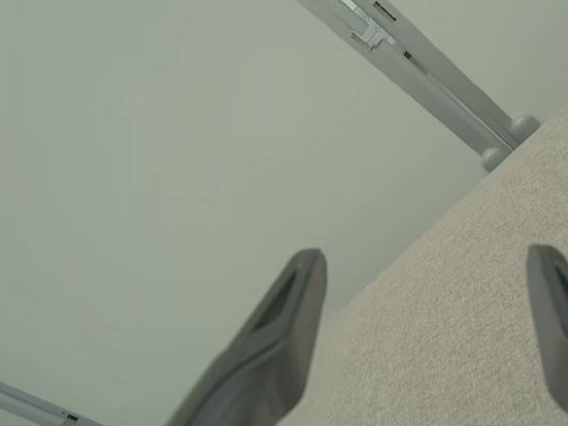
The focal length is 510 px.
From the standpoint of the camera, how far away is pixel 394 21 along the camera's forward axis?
632 mm

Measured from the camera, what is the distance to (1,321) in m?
0.94

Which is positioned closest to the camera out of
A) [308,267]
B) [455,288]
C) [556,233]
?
[308,267]

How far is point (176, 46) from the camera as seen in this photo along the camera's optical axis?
2.214 ft

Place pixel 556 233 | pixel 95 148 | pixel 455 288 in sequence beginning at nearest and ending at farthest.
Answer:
1. pixel 556 233
2. pixel 455 288
3. pixel 95 148

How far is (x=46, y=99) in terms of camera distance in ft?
2.39

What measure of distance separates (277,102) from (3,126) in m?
0.36

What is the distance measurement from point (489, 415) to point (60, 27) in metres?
0.65

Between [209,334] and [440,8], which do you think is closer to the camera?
[440,8]

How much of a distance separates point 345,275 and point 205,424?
2.528 feet

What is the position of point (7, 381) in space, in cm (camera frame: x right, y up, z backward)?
(-48.2, -30.2, -102.7)

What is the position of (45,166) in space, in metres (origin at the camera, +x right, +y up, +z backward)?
(-0.315, 0.062, -0.782)

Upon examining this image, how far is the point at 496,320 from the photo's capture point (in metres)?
0.28

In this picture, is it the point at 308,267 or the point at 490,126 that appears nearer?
the point at 308,267

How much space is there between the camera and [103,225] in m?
0.83

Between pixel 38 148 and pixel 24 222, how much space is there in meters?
0.13

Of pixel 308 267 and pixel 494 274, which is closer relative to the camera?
pixel 308 267

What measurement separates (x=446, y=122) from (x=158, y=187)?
1.374ft

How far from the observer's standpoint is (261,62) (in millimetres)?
672

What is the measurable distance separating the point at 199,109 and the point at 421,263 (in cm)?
41.4

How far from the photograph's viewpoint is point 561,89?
25.20 inches

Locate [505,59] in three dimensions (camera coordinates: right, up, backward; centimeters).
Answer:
(29.3, 20.7, -63.5)

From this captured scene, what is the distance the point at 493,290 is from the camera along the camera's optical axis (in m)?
0.30
